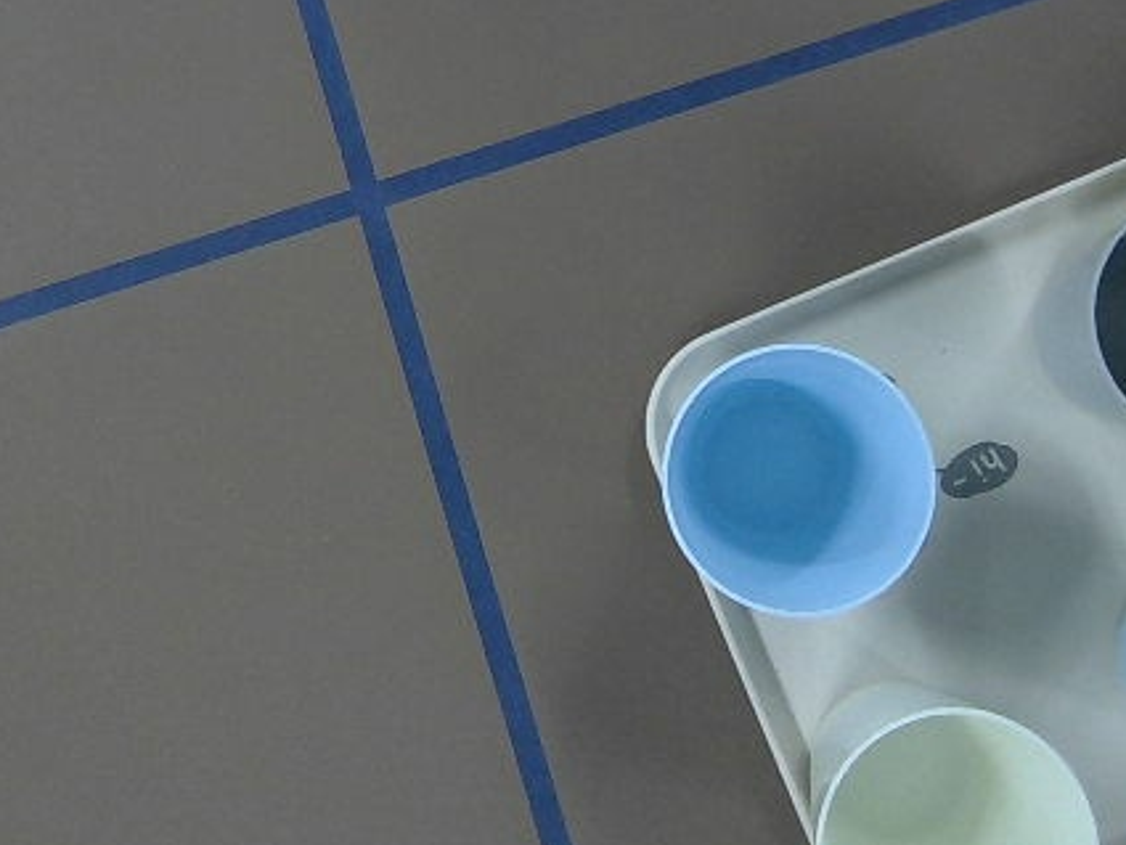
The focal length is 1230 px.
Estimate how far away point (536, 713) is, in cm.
42.5
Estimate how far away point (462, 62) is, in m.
0.455
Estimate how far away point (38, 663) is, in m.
0.434
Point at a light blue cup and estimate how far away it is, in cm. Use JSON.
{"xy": [798, 454], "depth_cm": 42.8}
